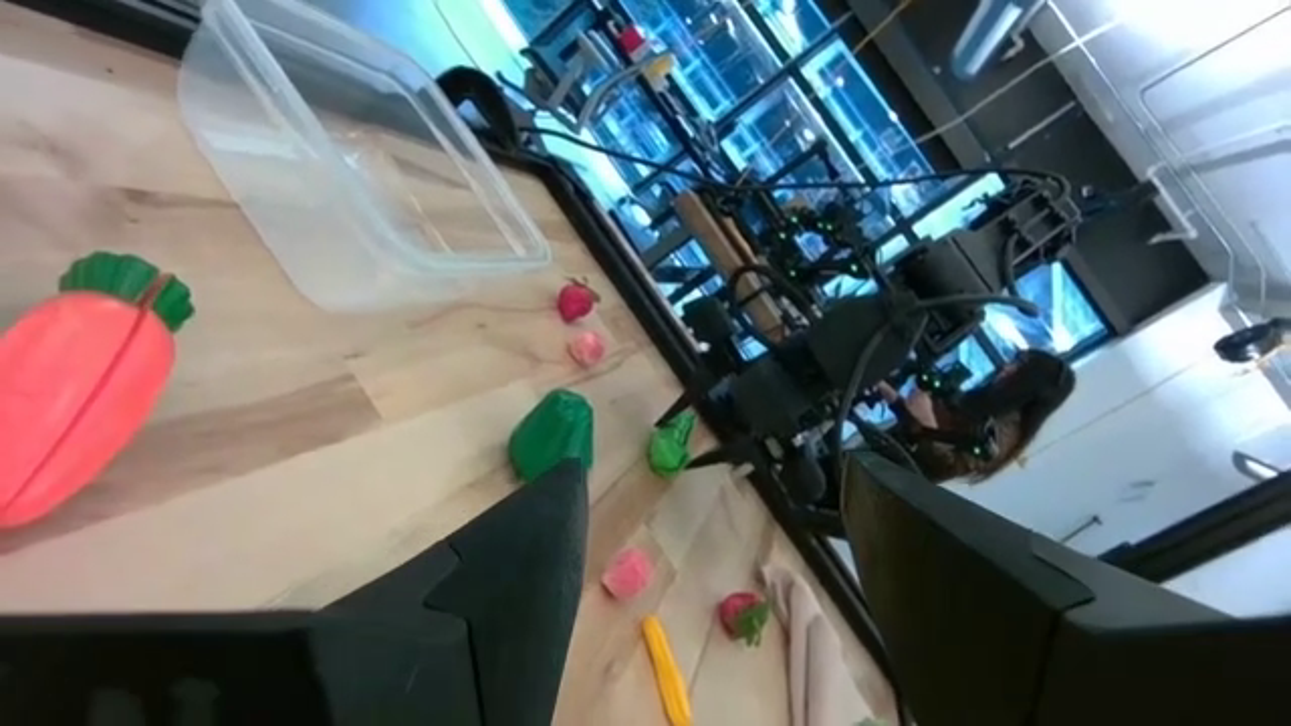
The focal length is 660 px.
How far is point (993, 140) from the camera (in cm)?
392.2
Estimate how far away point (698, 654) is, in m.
0.431
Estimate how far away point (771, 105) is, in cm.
408.3
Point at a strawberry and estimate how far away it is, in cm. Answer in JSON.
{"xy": [741, 612], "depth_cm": 48.3}
